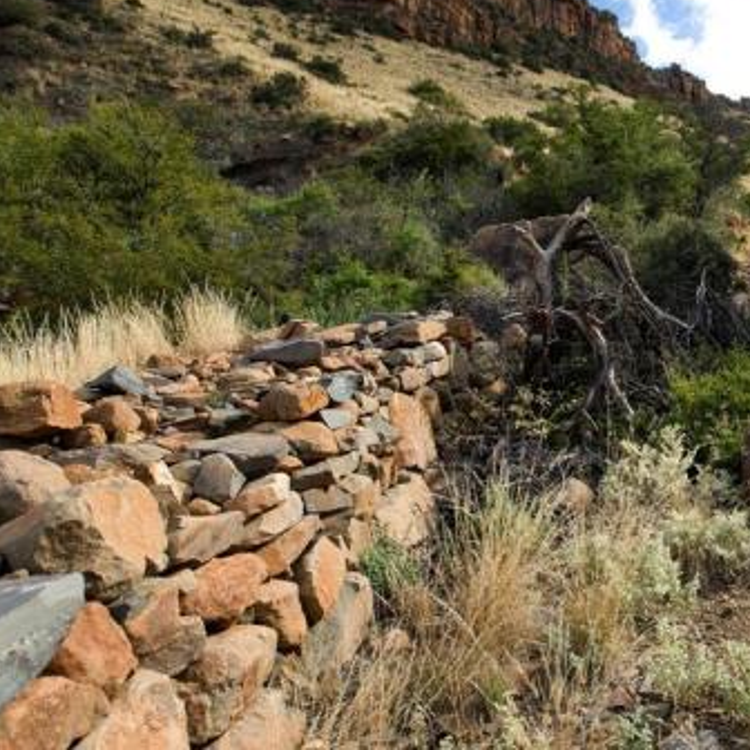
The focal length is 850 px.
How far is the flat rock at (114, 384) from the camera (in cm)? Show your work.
Edges: (83, 386), (154, 392)
True size ≈ 33.0 cm
Apparent size = √((154 − 83)² + (392 − 386)²) = 71 px
Distance = focal length × true size / apparent size = 850 × 33.0 / 71 = 395.1 cm
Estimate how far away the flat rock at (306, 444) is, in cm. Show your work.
Edges: (281, 434), (335, 434)
True size ≈ 25.5 cm
Apparent size = 335 − 281 = 54 px
Distance = focal length × true size / apparent size = 850 × 25.5 / 54 = 401.4 cm
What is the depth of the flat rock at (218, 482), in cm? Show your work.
Edges: (196, 468), (243, 486)
True size ≈ 19.3 cm
Apparent size = √((243 − 196)² + (486 − 468)²) = 50 px
Distance = focal length × true size / apparent size = 850 × 19.3 / 50 = 328.1 cm
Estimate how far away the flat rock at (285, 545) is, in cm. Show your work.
Edges: (265, 565), (321, 524)
True size ≈ 27.6 cm
Apparent size = √((321 − 265)² + (565 − 524)²) = 69 px
Distance = focal length × true size / apparent size = 850 × 27.6 / 69 = 340.0 cm
